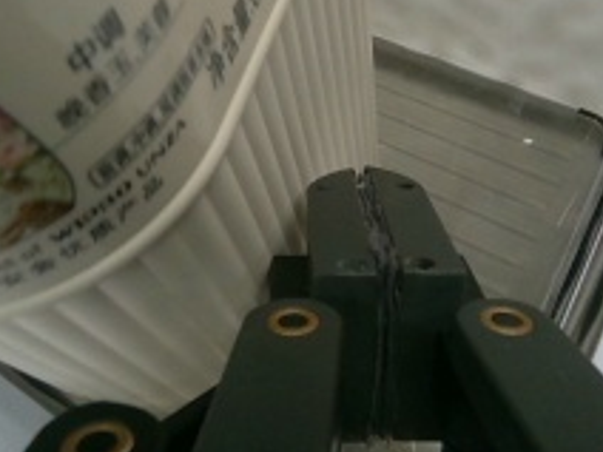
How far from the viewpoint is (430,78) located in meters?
0.208

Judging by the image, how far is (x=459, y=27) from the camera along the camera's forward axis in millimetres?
195

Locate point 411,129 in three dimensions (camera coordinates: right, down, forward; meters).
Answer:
(0.036, -0.032, 0.201)

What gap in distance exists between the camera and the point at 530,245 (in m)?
0.179

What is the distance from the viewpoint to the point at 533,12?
0.175m

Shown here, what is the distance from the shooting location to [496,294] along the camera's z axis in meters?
0.174

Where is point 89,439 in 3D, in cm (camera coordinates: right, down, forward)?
(-2.0, 2.0, 6.0)

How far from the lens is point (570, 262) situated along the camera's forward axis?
17.2 centimetres

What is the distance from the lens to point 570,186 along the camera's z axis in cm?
18.5

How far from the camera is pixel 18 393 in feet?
0.588

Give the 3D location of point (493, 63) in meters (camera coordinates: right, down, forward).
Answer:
(0.063, -0.053, 0.199)

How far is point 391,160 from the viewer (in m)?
0.197
